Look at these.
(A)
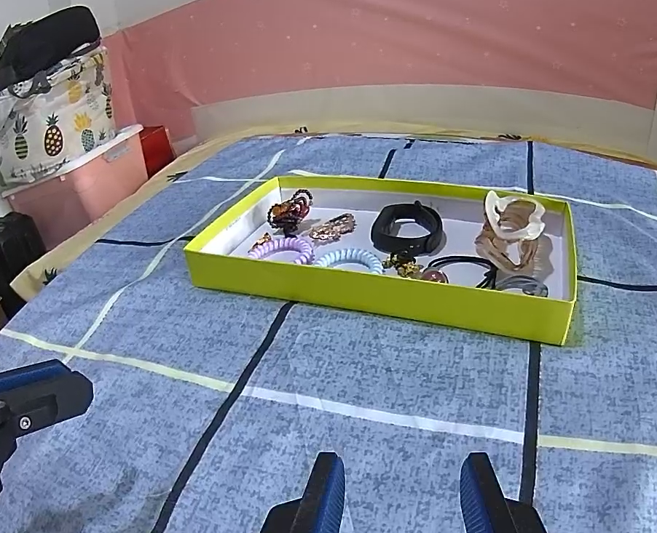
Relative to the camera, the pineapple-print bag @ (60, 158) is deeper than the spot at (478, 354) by 39.6 inches.
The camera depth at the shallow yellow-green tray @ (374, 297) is 10.9 inches.
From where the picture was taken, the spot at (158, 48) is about 66.5 inches away.
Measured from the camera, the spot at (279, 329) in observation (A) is 11.3 inches away.
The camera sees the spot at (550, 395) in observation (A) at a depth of 8.3 inches.
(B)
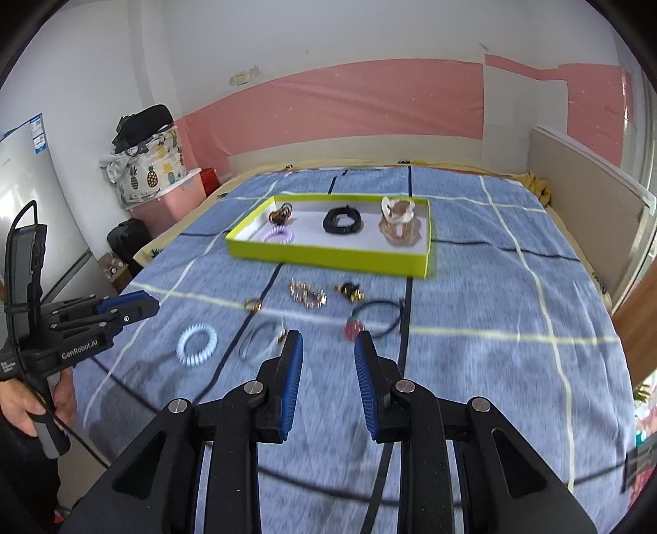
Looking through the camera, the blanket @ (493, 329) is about 8.1 inches away.
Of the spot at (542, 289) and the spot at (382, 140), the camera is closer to the spot at (542, 289).
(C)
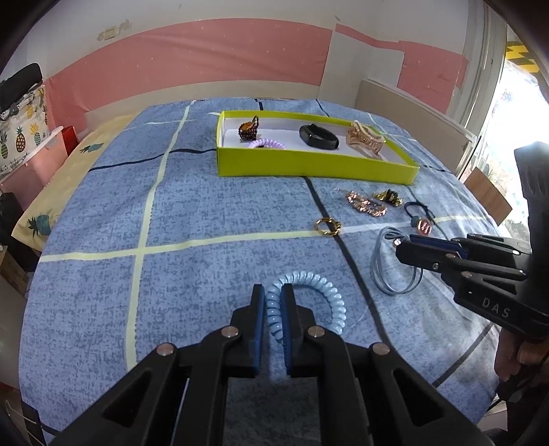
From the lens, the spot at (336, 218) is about 7.4 inches away.
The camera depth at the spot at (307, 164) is 8.5 inches.
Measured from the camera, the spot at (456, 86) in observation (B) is 36.4 inches away.
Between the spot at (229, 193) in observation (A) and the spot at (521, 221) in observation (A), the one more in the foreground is the spot at (521, 221) in observation (A).
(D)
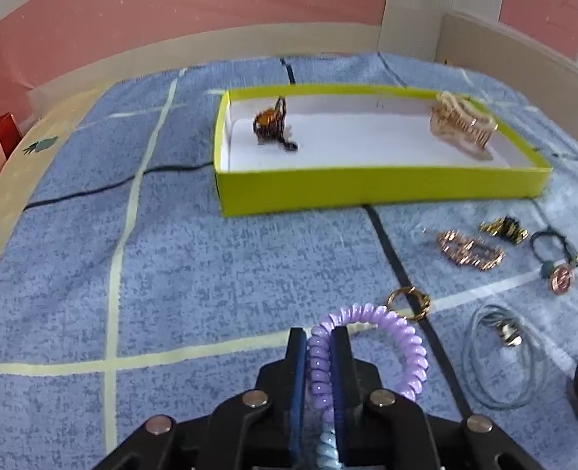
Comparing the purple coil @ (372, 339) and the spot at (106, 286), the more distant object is the spot at (106, 286).
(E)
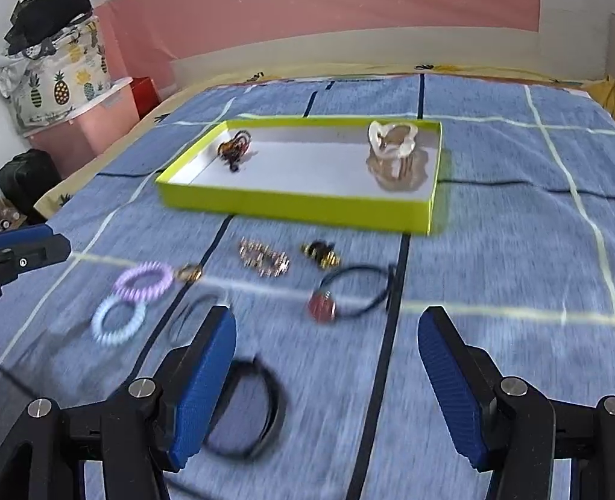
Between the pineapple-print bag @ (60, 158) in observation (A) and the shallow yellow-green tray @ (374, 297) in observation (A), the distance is 54.7 inches.
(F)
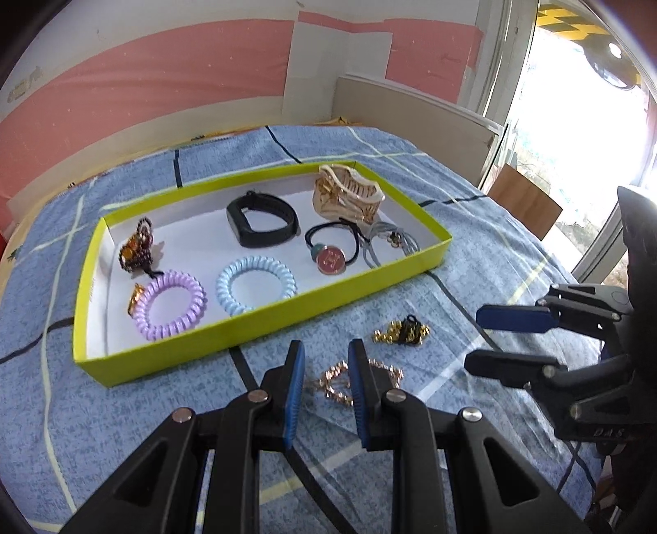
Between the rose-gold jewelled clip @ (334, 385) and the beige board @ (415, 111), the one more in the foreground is the rose-gold jewelled clip.
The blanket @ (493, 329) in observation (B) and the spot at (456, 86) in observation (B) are 54.3 inches apart.
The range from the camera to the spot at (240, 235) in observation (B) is 14.8 inches.
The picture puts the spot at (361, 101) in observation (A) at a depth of 59.6 inches.
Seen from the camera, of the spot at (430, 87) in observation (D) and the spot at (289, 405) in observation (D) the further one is the spot at (430, 87) in observation (D).
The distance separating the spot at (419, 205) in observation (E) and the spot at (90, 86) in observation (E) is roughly 59.8 inches.
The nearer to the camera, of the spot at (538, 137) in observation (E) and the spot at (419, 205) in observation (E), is the spot at (419, 205) in observation (E).
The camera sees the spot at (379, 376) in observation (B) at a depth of 3.3 inches.
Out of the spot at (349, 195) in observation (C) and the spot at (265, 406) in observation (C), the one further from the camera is the spot at (349, 195) in observation (C).
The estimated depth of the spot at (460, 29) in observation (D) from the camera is 40.0 inches.
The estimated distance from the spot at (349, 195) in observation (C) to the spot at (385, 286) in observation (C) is 4.1 inches.
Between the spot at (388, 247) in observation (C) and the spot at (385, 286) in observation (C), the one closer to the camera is the spot at (385, 286) in observation (C).
